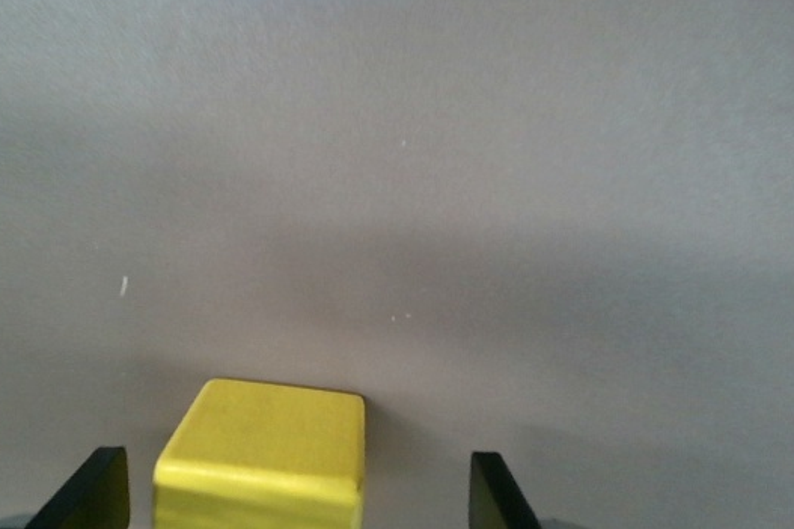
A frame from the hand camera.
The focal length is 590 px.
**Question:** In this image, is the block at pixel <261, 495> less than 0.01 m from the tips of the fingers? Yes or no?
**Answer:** No

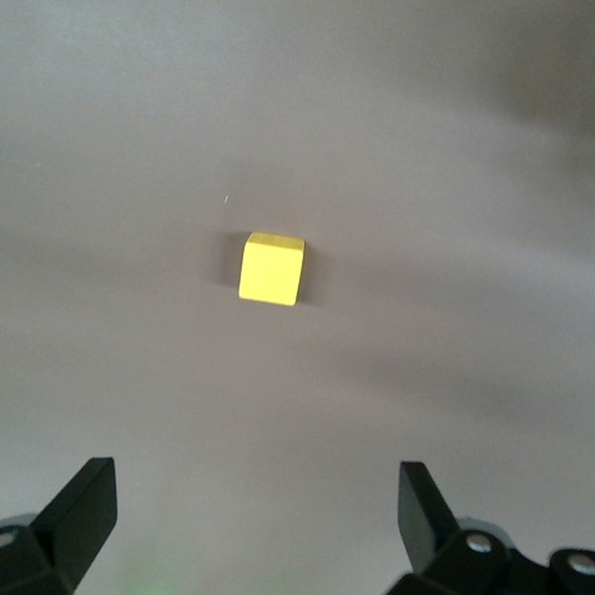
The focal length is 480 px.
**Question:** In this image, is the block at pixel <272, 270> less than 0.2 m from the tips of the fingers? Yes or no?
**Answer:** No

